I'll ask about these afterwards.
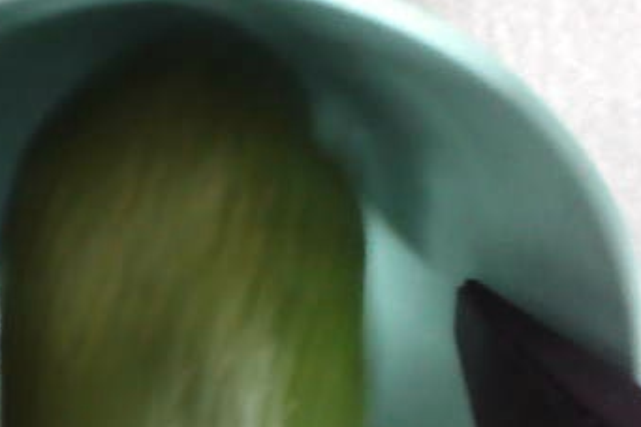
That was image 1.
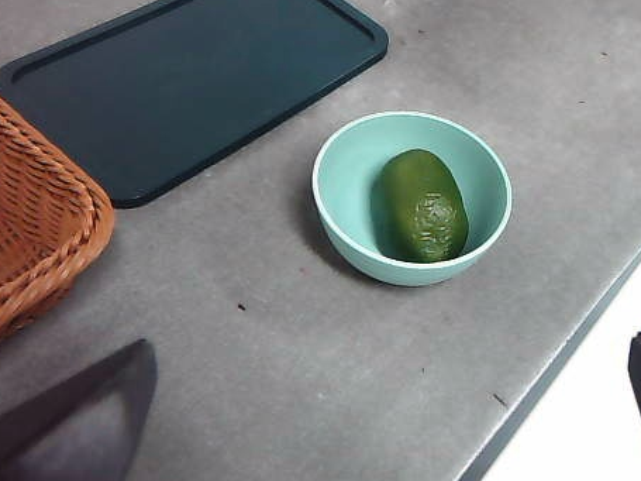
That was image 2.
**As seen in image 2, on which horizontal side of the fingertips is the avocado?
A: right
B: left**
A

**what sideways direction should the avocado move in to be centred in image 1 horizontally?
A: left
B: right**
B

